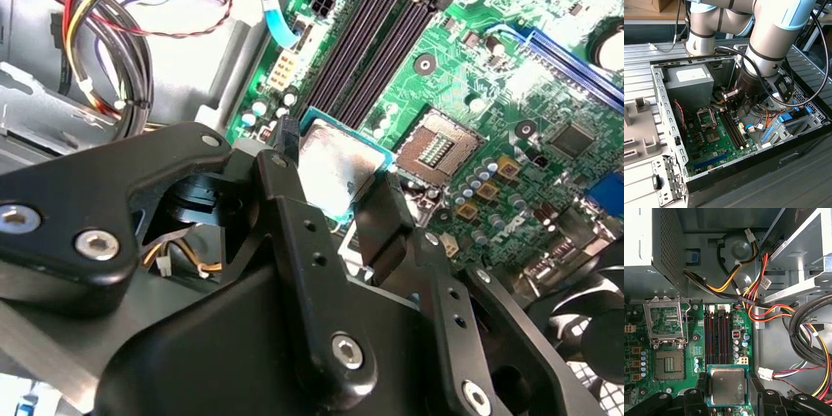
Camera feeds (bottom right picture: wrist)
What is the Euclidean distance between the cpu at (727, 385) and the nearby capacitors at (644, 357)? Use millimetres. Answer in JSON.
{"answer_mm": 134}

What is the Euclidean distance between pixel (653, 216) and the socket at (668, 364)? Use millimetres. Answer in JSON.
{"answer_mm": 190}

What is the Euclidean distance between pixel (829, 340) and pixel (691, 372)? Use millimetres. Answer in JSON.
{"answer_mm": 218}

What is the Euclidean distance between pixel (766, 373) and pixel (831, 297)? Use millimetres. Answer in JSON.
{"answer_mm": 131}

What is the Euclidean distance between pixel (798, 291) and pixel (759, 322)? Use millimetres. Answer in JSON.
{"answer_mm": 114}

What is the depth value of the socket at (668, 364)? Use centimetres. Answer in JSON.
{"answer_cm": 23.4}

